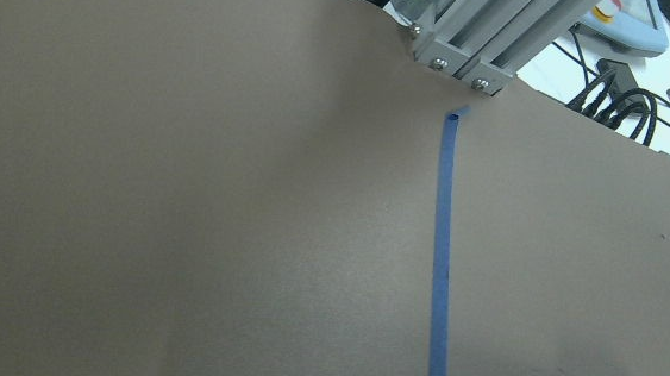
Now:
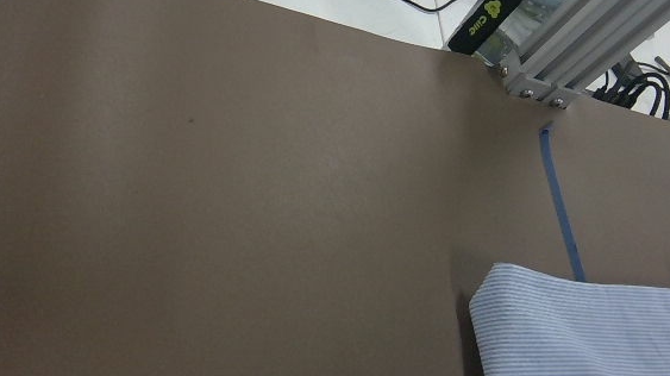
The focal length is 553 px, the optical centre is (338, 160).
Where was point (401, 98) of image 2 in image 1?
[254, 31]
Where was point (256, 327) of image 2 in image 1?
out of view
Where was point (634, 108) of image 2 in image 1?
[615, 129]
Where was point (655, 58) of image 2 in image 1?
[666, 91]
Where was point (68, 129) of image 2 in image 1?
out of view
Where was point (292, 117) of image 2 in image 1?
[68, 14]
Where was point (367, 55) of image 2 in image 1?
out of view
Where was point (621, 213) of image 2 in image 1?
[535, 240]
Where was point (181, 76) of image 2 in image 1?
out of view
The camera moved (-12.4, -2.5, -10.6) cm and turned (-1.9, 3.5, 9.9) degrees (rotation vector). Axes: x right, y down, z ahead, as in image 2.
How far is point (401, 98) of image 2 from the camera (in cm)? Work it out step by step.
Match in image 1: (254, 31)
Lens distortion: small
With the camera's turn undone = (254, 31) rotated by (1.9, -3.5, -9.9) degrees = (195, 30)
Parallax in x = 195 − 401 = -206 px
Pixels from centre = 195 − 338 = -143 px
Depth = (focal length × move right − pixels from centre × move ahead) / parallax = (553 × (-12.4) − (-143) × (-10.6)) / (-206) = (-6857.2 − 1515.8) / (-206) = -8373 / (-206) = 40.6 cm
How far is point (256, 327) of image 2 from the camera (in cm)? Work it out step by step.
Match in image 1: out of view, so can't triangulate
Estimated depth ≈ 27.8 cm
